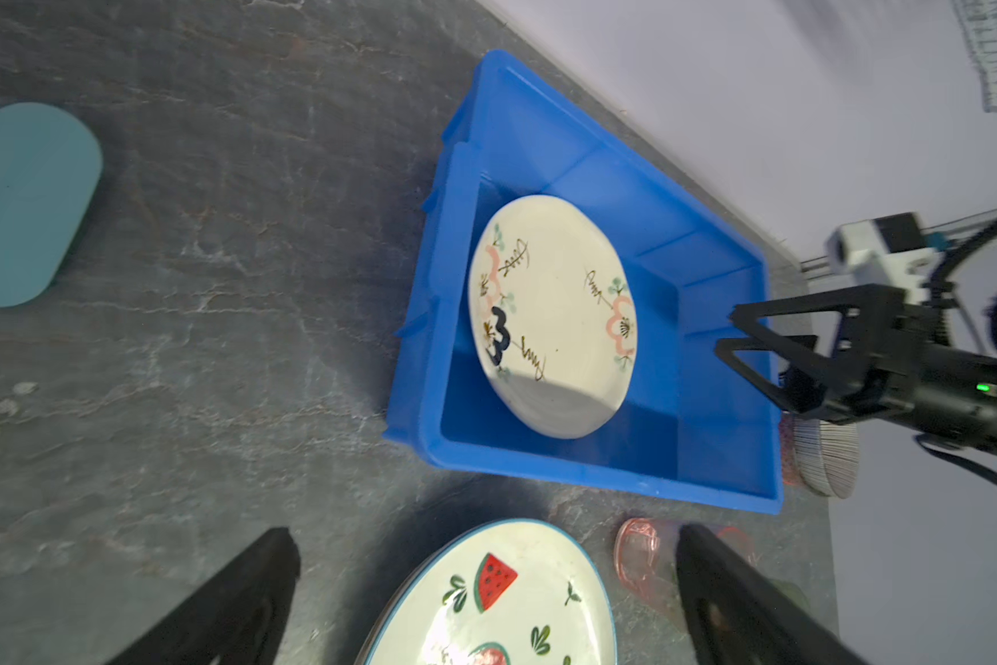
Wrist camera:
Prompt: Quick one: in the image, is the blue plastic bin at (x=690, y=440) right of the glossy cream floral plate at (x=499, y=612) or left of it?
Response: Right

Prompt: Tell me whether the glossy cream floral plate at (x=499, y=612) has to head closer to the camera or farther from the camera to reach the blue plastic bin at (x=690, y=440).
Response: Farther

Prompt: To increase the distance from the glossy cream floral plate at (x=499, y=612), which vertical direction in the image should the gripper take?
Response: Up

Prompt: To place the blue plastic bin at (x=690, y=440) at the glossy cream floral plate at (x=499, y=612), would a person move it down or up in the picture?
Response: Down

